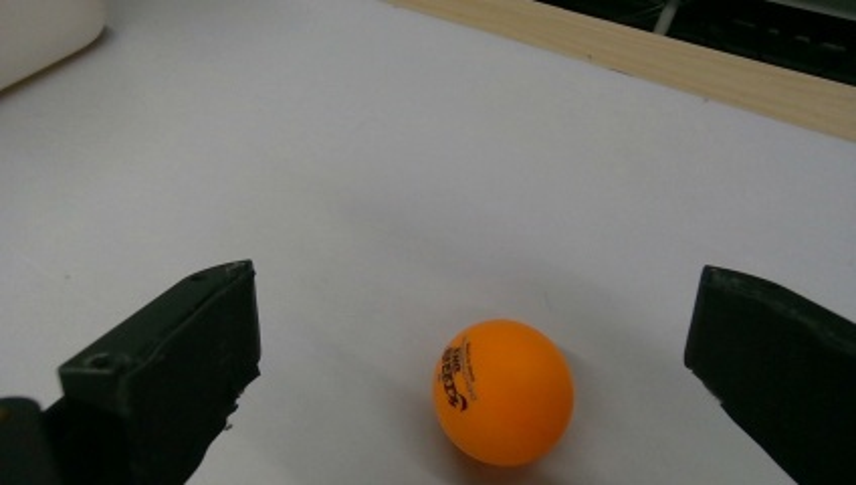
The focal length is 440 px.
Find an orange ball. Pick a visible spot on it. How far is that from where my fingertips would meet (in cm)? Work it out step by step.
Where the fingertips would meet: pixel (462, 267), depth ≈ 11.2 cm
Orange ball: pixel (503, 391), depth ≈ 11.2 cm
Forward = object depth − fingertip depth = 11.2 − 11.2 = 0.0 cm
Right of the fingertips ≈ 1.1 cm
Down from the fingertips ≈ 3.2 cm
Total distance = √(forward² + right² + down²) = √(0.0² + 1.1² + 3.2²) = 3.4 cm
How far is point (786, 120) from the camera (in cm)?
22.9
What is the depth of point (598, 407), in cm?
14.3
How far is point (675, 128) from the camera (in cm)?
22.3
